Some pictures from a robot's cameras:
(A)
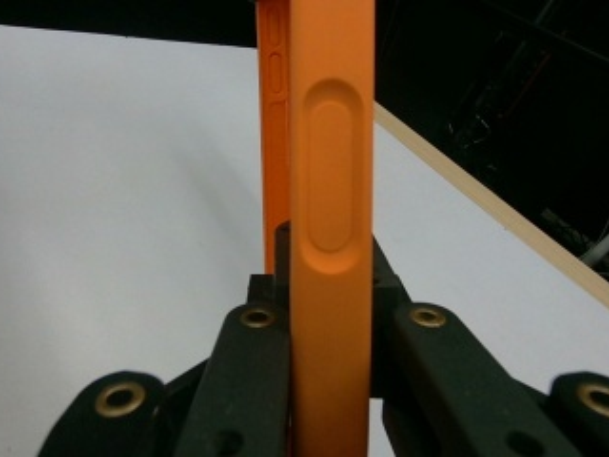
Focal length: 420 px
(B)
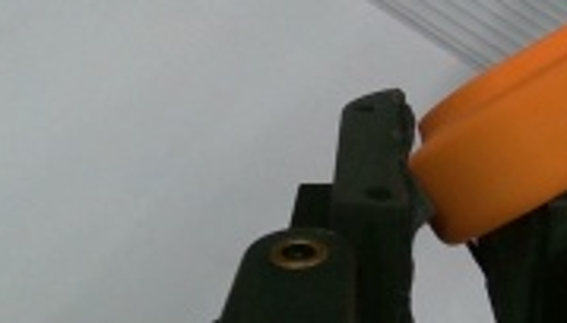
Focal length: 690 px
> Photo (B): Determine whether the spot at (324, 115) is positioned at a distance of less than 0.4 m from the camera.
yes
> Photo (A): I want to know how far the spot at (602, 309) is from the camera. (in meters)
0.361 m
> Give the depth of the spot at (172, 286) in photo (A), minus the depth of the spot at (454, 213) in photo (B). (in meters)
0.145 m
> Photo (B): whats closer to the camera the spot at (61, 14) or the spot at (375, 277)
the spot at (375, 277)
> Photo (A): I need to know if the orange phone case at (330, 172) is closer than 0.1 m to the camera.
yes
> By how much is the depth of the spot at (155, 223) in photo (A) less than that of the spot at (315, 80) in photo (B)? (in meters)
0.052 m
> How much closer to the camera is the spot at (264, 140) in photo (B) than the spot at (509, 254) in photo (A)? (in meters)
0.080 m
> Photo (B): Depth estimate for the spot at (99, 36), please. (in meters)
0.318 m
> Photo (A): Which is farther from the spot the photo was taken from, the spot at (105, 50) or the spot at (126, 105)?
the spot at (105, 50)
